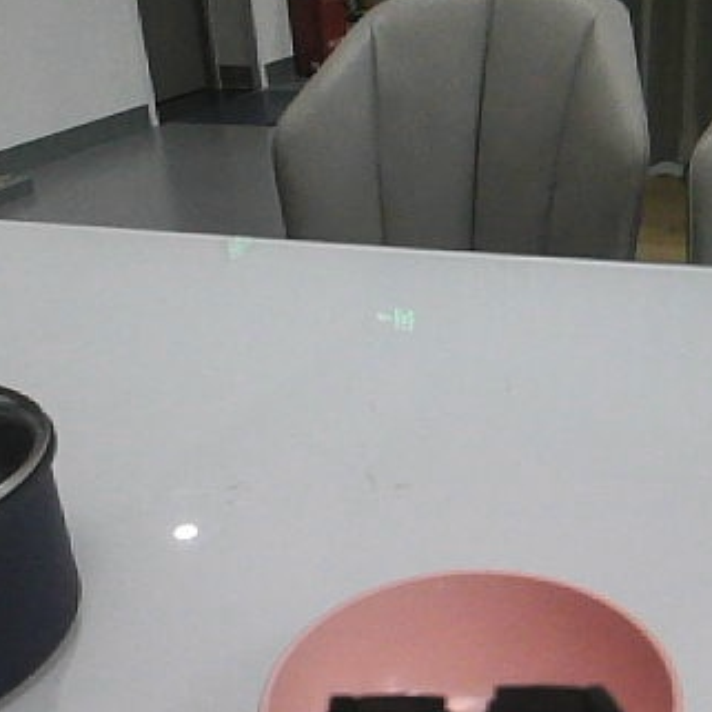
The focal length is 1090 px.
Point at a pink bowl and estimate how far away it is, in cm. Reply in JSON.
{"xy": [453, 635], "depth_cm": 41.2}
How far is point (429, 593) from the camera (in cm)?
40.9
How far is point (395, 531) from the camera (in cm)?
54.8
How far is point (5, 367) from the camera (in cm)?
76.3
